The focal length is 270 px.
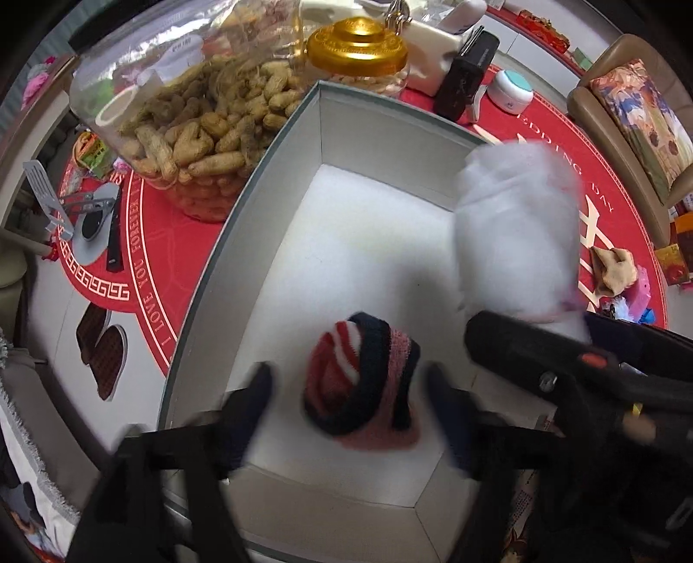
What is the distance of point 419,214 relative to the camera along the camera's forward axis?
0.220 m

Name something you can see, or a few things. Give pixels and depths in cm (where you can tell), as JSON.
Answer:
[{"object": "striped sock ball", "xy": [362, 381]}, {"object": "peanut jar", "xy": [195, 130], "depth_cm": 12.8}]

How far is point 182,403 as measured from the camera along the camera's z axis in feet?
0.399

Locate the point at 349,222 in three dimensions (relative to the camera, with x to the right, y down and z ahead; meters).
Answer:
(0.001, -0.061, 0.216)

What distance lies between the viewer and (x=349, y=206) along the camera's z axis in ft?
0.714

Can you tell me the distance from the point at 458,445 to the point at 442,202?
19.6cm

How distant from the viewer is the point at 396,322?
0.208 m

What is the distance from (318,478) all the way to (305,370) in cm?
9.9

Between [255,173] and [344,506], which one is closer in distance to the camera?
[255,173]

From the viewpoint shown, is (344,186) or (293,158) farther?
(344,186)

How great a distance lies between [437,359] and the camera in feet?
0.678

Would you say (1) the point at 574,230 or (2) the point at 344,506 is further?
(2) the point at 344,506

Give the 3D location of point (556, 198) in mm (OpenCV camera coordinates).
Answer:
(76, -36, 71)

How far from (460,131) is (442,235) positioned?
101mm

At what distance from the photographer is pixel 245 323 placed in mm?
198

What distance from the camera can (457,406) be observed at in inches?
3.15

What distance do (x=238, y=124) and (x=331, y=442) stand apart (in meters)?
0.245

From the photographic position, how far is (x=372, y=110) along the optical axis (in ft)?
0.456
